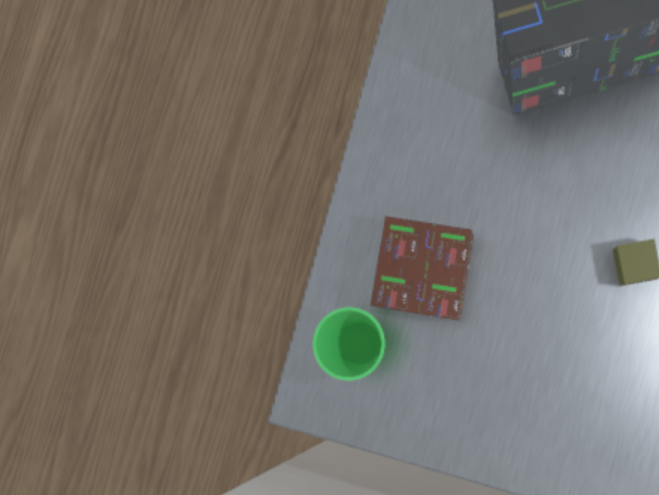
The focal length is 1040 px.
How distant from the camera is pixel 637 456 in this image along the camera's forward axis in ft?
3.305

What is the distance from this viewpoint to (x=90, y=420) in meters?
2.071

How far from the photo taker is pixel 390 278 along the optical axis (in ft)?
3.315

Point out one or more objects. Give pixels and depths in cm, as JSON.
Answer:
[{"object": "cup", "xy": [348, 343], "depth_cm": 106.6}, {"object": "block", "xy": [637, 262], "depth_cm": 97.3}, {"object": "box", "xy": [422, 268], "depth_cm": 100.6}]

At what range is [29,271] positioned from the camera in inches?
83.50

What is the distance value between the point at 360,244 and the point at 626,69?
0.321 m

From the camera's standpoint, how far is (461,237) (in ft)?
3.285

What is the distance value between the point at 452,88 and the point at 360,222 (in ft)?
0.553

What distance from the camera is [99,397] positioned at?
6.798 feet

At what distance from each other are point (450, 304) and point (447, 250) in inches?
2.06

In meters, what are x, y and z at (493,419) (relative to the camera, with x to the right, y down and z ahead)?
(0.165, 0.173, 1.037)

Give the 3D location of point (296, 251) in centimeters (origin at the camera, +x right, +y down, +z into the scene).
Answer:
(-6.2, 0.9, 202.5)

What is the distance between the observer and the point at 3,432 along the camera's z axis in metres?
2.101

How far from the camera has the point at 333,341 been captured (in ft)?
3.446
